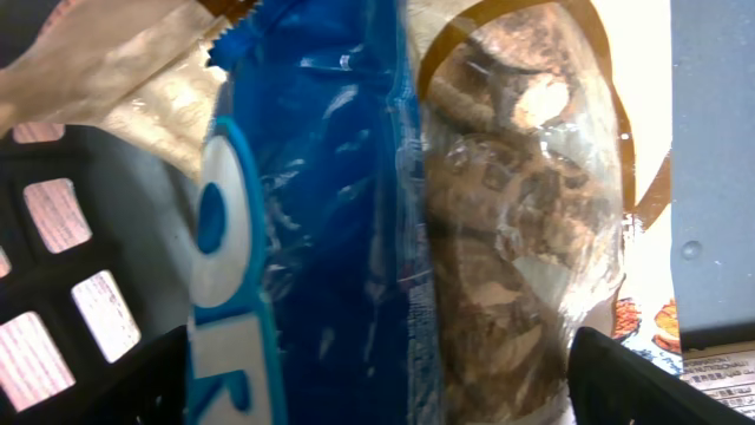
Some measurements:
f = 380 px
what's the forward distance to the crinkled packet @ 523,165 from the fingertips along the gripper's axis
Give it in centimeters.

1.6 centimeters

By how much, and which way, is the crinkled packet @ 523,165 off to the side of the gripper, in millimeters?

Right by 35 millimeters

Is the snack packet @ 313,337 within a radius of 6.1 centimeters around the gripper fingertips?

Yes

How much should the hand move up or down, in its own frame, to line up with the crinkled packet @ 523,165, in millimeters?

Up by 42 millimeters

